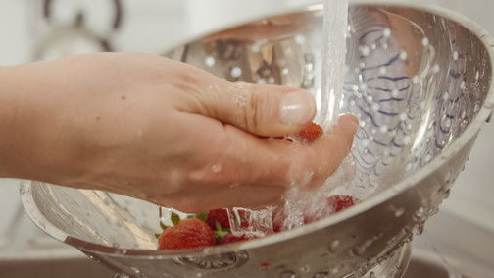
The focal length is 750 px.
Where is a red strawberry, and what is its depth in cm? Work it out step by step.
Pixel: (186, 235)
Edges: (158, 240), (213, 231)
Size in pixels = sqrt((213 - 158)**2 + (240 - 231)**2) = 56 px
Real size ~ 2.8 cm
Distance from the camera = focal length * real size / size in pixels = 750 * 2.8 / 56 = 37.5 cm
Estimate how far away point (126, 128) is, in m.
0.302
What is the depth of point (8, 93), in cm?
30.2
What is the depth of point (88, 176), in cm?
32.1
